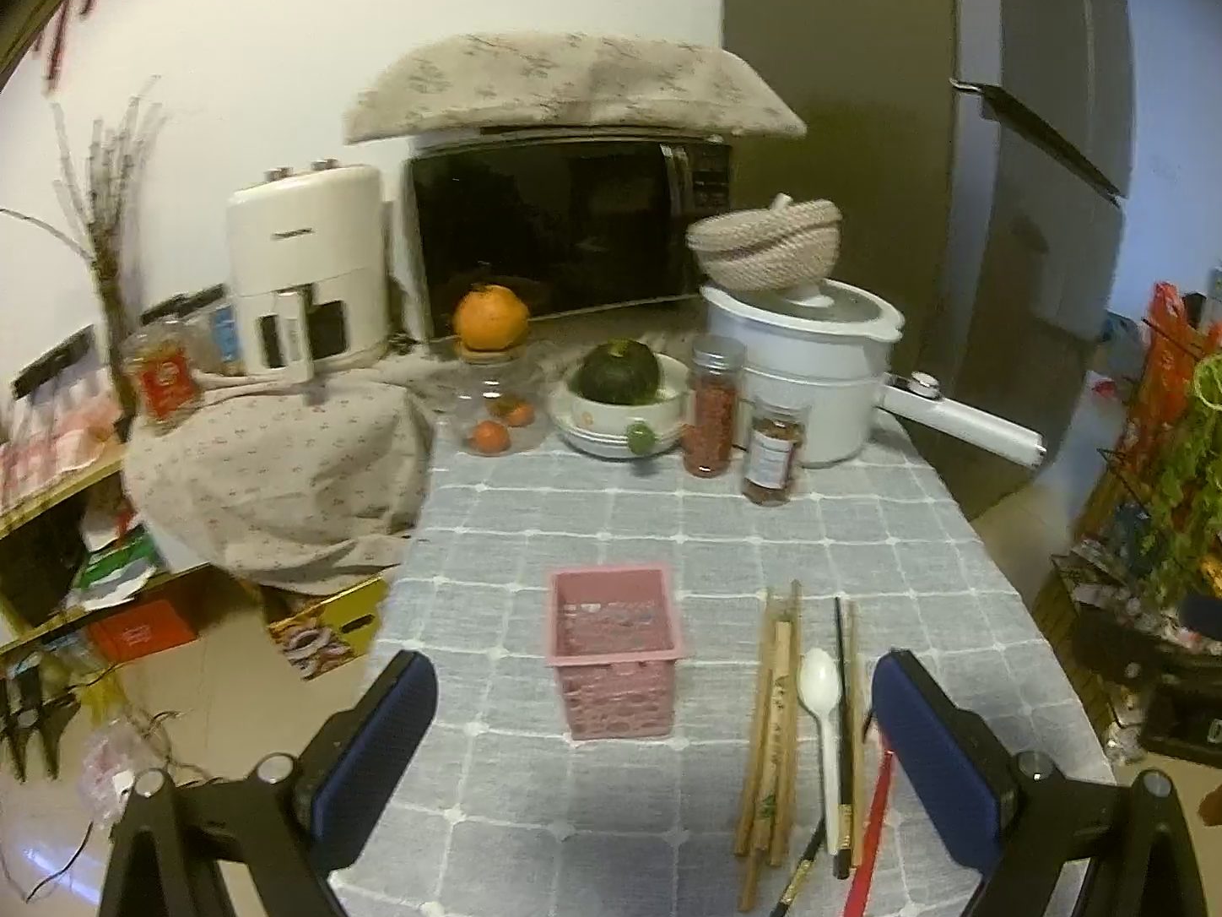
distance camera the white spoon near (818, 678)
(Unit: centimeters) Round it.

36 cm.

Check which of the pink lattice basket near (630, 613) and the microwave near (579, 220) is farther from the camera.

The microwave.

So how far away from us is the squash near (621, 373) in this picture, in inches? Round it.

22 in.

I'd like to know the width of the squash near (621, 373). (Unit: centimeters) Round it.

9 cm.

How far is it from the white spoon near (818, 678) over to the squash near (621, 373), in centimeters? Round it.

38 cm.

